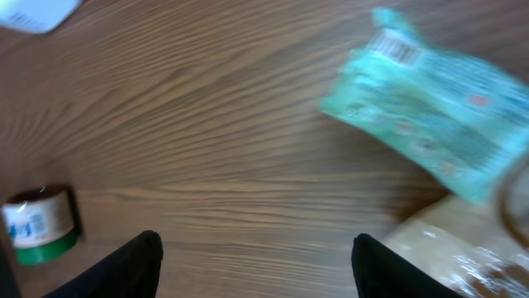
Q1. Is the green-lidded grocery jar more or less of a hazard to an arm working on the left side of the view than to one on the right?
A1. More

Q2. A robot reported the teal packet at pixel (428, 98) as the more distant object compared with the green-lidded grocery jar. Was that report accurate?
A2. No

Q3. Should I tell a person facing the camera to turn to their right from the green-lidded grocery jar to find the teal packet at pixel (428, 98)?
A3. No

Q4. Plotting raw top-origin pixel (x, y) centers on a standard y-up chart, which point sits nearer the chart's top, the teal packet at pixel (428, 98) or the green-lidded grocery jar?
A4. The green-lidded grocery jar

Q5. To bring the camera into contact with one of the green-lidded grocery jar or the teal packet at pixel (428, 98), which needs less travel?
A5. The teal packet

